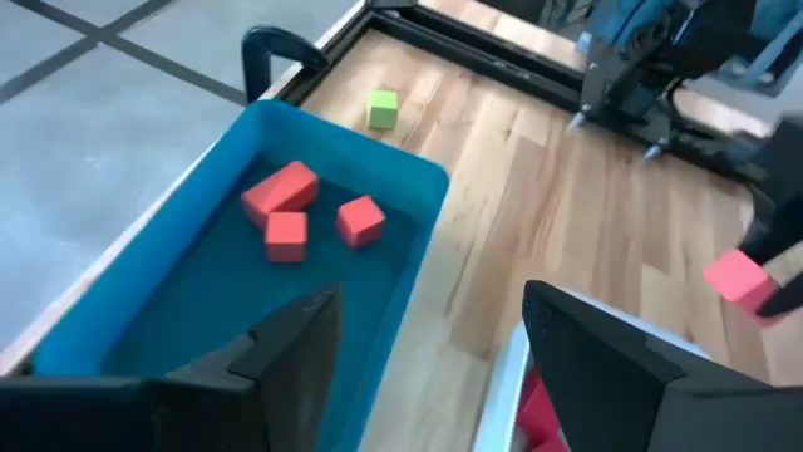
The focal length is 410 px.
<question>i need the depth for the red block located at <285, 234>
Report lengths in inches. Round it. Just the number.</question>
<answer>13</answer>
